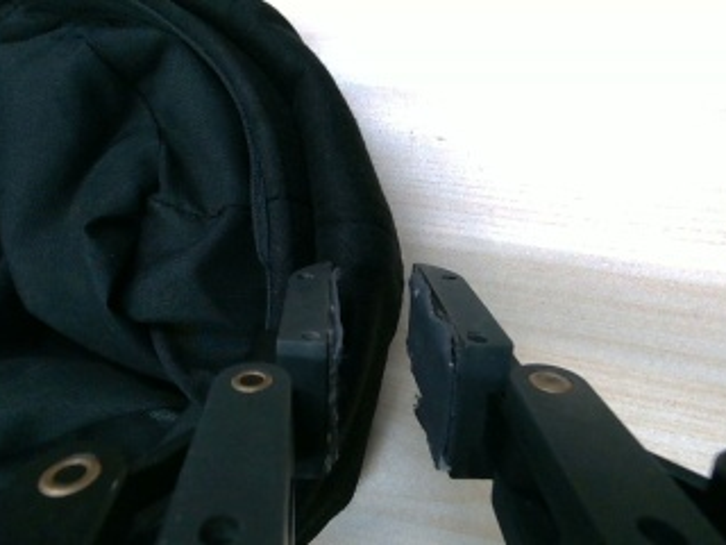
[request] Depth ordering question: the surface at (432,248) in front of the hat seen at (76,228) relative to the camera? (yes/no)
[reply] No
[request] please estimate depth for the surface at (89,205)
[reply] 0.135 m
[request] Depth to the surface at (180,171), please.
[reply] 0.145 m
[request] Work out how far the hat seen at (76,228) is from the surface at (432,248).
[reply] 0.110 m
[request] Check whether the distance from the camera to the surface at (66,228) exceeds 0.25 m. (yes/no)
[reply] No
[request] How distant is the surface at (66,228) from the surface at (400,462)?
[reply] 0.126 m
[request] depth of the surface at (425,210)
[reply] 0.171 m
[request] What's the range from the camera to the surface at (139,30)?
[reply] 0.143 m
